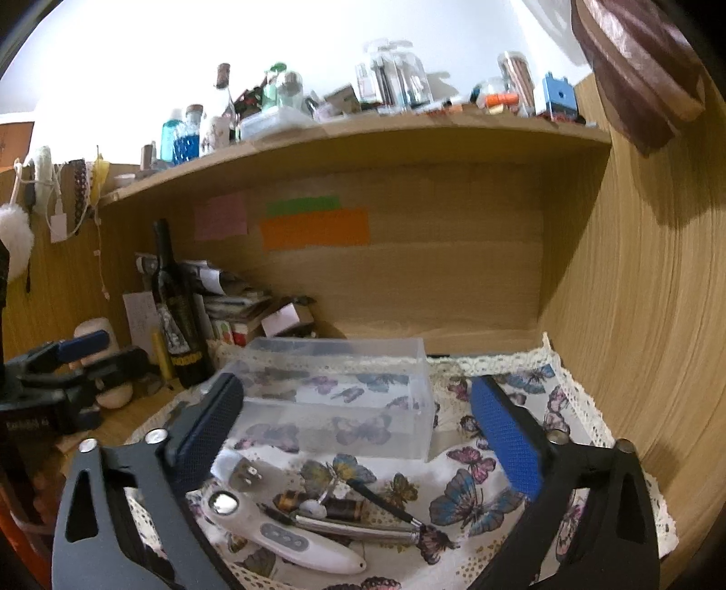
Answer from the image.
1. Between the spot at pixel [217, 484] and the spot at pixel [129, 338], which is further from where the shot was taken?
the spot at pixel [129, 338]
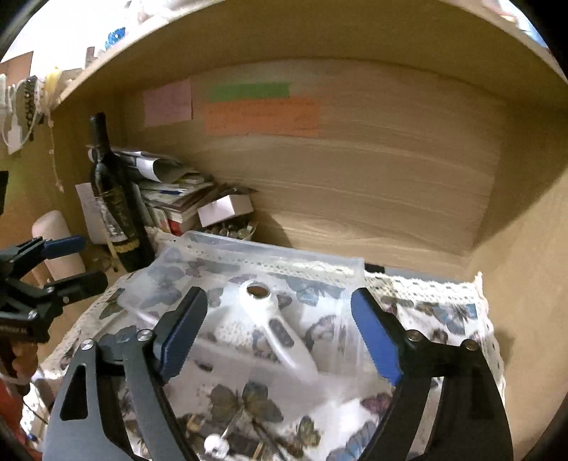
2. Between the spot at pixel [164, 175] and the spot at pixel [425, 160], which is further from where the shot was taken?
the spot at pixel [164, 175]
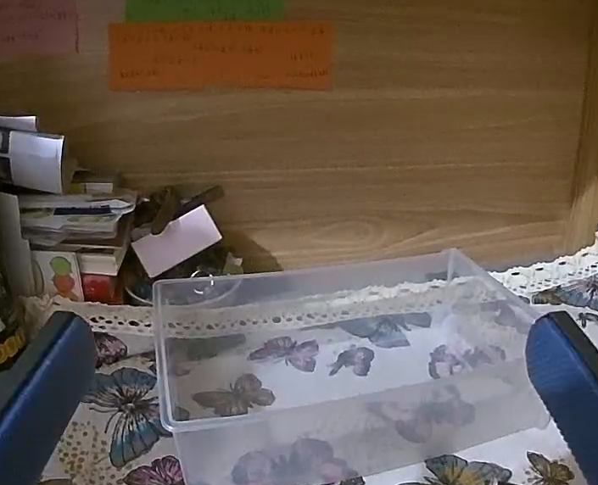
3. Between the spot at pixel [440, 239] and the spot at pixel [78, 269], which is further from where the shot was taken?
the spot at pixel [440, 239]
